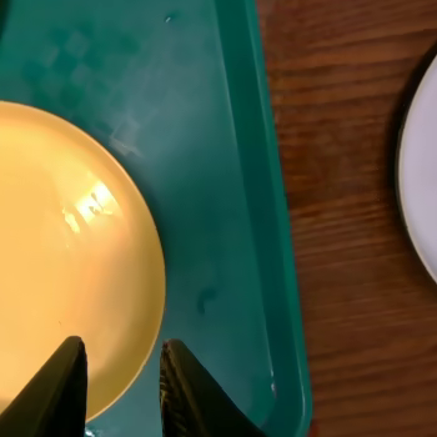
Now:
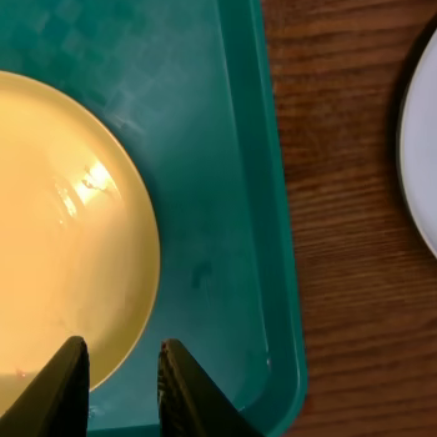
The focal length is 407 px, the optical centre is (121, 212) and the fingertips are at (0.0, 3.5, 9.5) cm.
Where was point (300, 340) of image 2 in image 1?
[304, 361]
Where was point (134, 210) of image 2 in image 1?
[139, 234]
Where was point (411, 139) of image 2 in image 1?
[411, 158]
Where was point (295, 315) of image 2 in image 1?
[299, 339]
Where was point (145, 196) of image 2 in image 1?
[150, 221]
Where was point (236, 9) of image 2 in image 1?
[237, 43]
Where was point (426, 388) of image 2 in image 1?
[434, 414]
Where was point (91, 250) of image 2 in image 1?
[97, 274]
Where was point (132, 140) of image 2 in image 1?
[137, 167]
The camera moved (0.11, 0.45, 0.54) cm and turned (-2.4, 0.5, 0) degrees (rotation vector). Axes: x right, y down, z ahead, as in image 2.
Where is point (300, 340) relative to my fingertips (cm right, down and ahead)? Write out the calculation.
Match in image 1: (304, 361)
Lens distortion: small
With the camera's turn undone = (304, 361) rotated by (2.4, -0.5, 0) degrees = (297, 341)
Shift in x = 297 - 300 = -3 px, too small to triangulate
Estimated depth ≈ 20.6 cm
Right of the camera ≈ 9.2 cm
Down from the camera ≈ 6.6 cm
Offset = (right, down, depth) - fingertips = (9.2, 6.6, 20.6) - (0.0, 3.5, 9.5) = (9.2, 3.1, 11.1) cm
Would closing now pinch that exact spot? no
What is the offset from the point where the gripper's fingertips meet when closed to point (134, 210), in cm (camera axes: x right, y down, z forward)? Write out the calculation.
Match in image 1: (139, 234)
Lens distortion: small
With the camera's turn undone = (139, 234) rotated by (2.4, -0.5, 0) degrees = (135, 217)
Shift in y = 217 - 210 = 7 px, too small to triangulate
Estimated depth ≈ 21.3 cm
Right of the camera = (x - centre x) · depth / focal length = (134 - 121) · 21.3 / 407 = 0.7 cm
Down from the camera = (y - centre y) · depth / focal length = (210 - 212) · 21.3 / 407 = -0.1 cm
Offset = (right, down, depth) - fingertips = (0.7, -0.1, 21.3) - (0.0, 3.5, 9.5) = (0.7, -3.6, 11.8) cm
Would closing now pinch that exact spot? no
